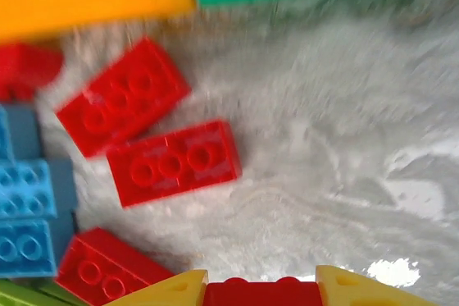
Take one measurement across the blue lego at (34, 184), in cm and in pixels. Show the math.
True size ≈ 3.1 cm
Endpoints: (34, 160), (36, 217)
Size in the image = √((36 − 34)² + (217 − 160)²) = 57 px
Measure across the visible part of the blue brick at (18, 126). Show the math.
True size ≈ 3.0 cm
Endpoints: (18, 105), (18, 159)
Size in the image = 159 − 105 = 54 px
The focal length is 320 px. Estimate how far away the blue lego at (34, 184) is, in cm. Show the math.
Depth = focal length × true size / size in the image = 320 × 3.1 / 57 = 17.4 cm
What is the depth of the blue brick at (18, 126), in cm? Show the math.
Depth = focal length × true size / size in the image = 320 × 3.0 / 54 = 17.8 cm
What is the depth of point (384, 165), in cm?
16.9
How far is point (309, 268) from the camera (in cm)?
18.1
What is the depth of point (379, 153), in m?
0.168
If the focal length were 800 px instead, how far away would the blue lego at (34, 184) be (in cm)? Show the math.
Depth = focal length × true size / size in the image = 800 × 3.1 / 57 = 43.5 cm
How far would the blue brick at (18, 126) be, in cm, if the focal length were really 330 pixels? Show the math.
Depth = focal length × true size / size in the image = 330 × 3.0 / 54 = 18.3 cm
